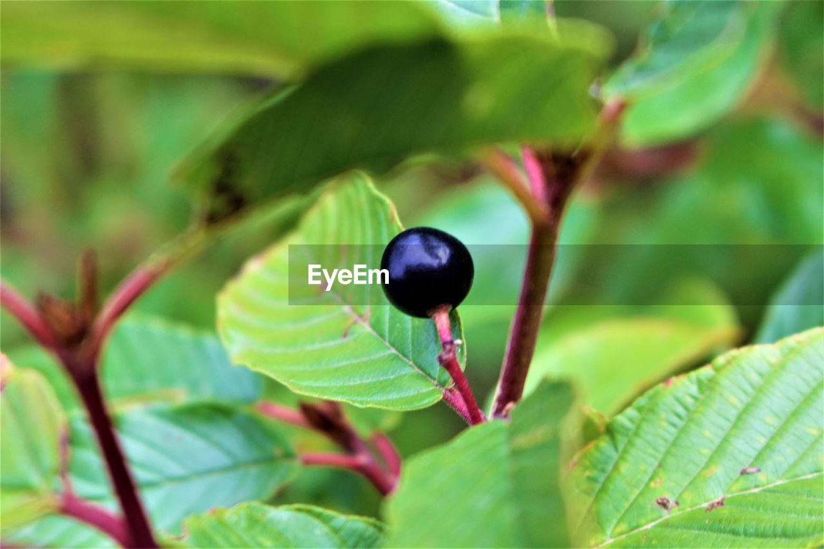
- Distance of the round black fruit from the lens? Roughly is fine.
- Measured from the camera, the round black fruit is 10 cm away.
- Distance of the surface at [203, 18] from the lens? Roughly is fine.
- Measured from the camera, the surface at [203, 18] is 8 cm away.
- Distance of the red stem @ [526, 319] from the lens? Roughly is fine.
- Measured from the camera, the red stem @ [526, 319] is 11 cm away.
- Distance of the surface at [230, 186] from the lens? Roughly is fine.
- Measured from the camera, the surface at [230, 186] is 11 cm away.
